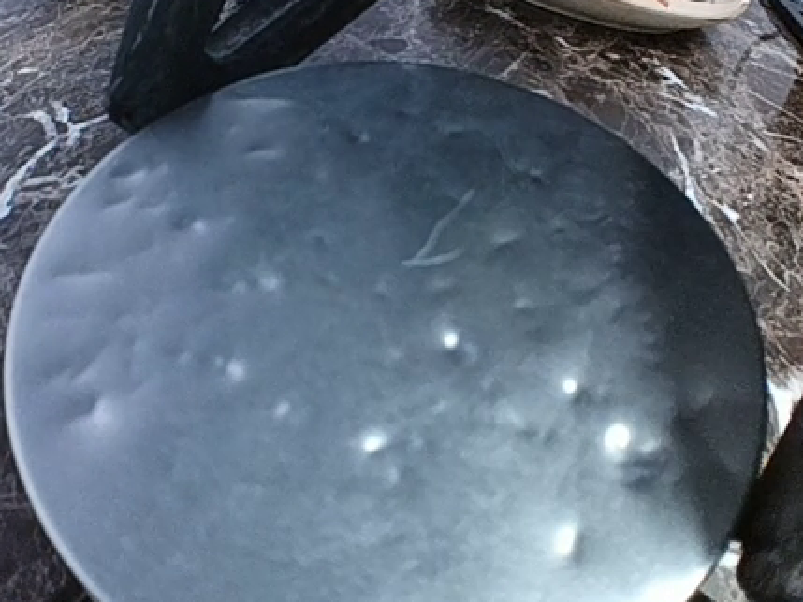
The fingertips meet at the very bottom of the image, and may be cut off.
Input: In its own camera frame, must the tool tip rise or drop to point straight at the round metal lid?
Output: Up.
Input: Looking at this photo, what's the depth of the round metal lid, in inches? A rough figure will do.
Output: 2 inches.
